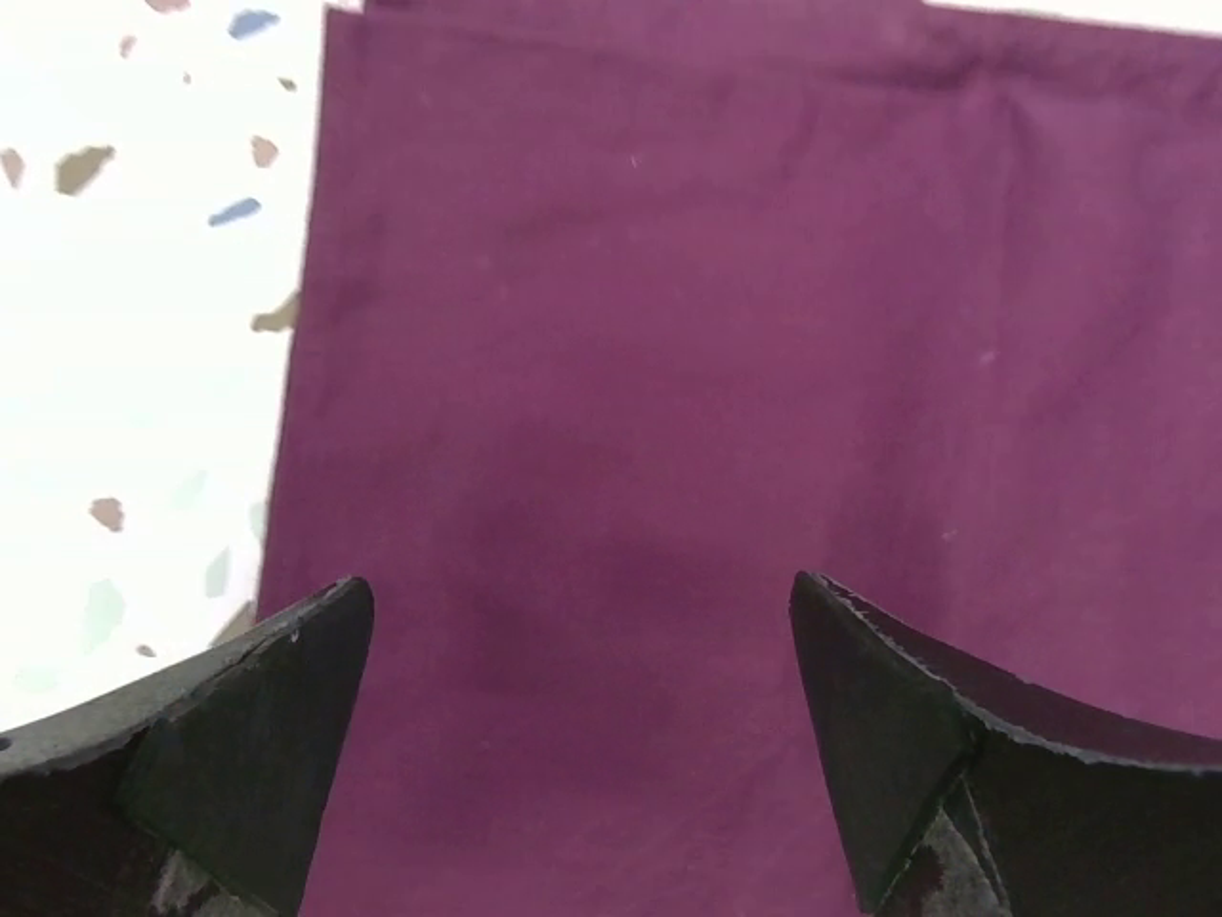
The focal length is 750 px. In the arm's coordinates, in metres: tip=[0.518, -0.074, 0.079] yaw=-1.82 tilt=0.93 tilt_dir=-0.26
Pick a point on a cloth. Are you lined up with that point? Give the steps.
Cloth: at (701, 306)
Where the gripper would land if lowered straight down: (588, 571)
Error right in the picture ≈ 0.032 m
Error up in the picture ≈ 0.076 m
Picture right, in the arm's axes = (cos(yaw), sin(yaw)) = (cos(-1.82), sin(-1.82)) = (-0.247, -0.969)
Picture up, in the arm's axes = (-sin(yaw), cos(yaw)) = (0.969, -0.247)
Move = error right · picture right + error up · picture up = 0.032 · (-0.247, -0.969) + 0.076 · (0.969, -0.247) = (0.066, -0.050) m
Target = tip + move = (0.518, -0.074) + (0.066, -0.050) = (0.584, -0.124) m
Distance to move = √(0.066² + (-0.050)²) = 0.083 m
Lined up (within 0.02 m)? 0.083 ≥ 0.02, so no
